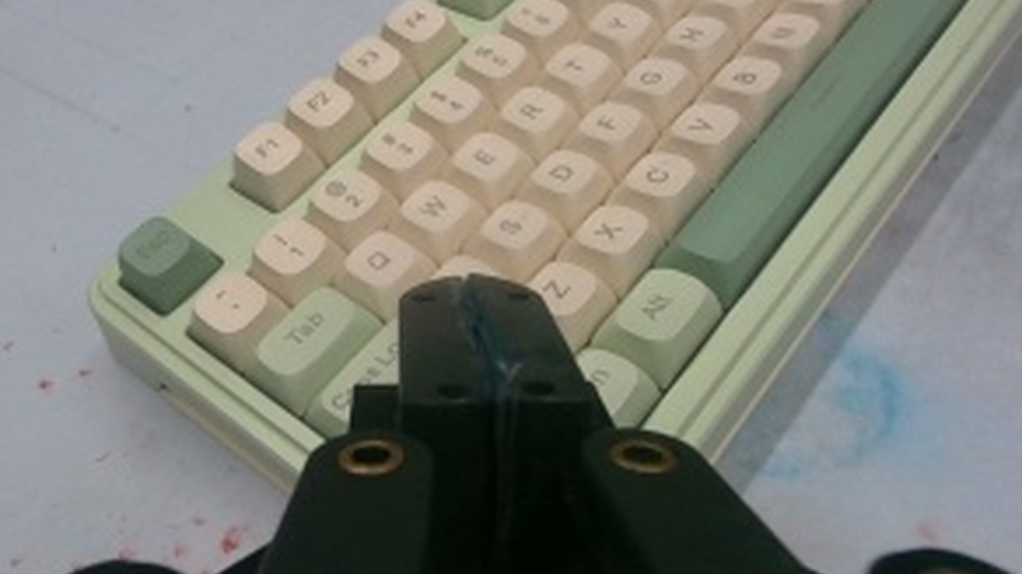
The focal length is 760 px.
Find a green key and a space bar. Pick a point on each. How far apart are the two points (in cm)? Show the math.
Green key: at (169, 260), depth ~ 17.4 cm
Space bar: at (740, 225), depth ~ 15.8 cm
Gap across the image ~ 12.4 cm
Depth gap = 17.4 - 15.8 = 1.6 cm
Distance = sqrt(gap across the image**2 + depth gap**2) = sqrt(12.4**2 + 1.6**2) = 12.5 cm
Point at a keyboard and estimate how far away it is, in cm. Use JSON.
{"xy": [631, 138], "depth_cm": 17.6}
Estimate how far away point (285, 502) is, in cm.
17.8
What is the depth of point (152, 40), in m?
0.307
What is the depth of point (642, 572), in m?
0.065
